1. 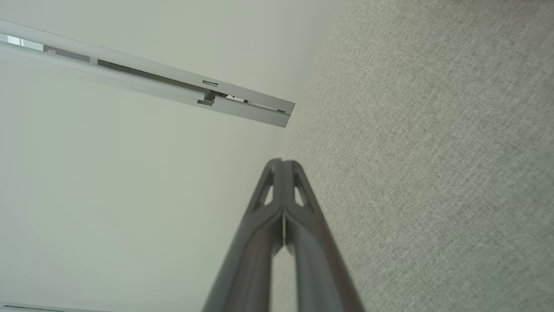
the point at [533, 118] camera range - 12 centimetres.
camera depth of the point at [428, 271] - 16 centimetres.
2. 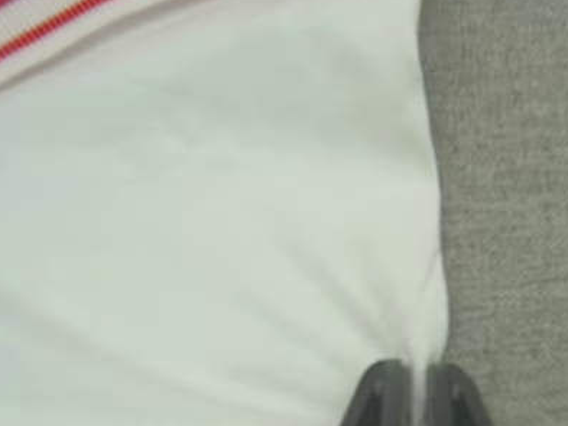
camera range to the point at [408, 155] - 11 centimetres.
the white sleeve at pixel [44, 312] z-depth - 11 centimetres.
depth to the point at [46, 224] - 12 centimetres.
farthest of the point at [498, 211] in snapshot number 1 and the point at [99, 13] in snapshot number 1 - The point at [99, 13] in snapshot number 1.
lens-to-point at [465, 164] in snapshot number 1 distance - 15 centimetres.
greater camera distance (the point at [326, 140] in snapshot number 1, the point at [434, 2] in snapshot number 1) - The point at [326, 140] in snapshot number 1.
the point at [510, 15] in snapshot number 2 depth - 14 centimetres.
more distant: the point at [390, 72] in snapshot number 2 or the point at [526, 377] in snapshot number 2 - The point at [390, 72] in snapshot number 2.
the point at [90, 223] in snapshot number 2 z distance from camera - 12 centimetres.
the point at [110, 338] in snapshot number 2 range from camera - 10 centimetres.
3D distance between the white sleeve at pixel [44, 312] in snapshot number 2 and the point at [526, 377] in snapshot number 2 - 7 centimetres.
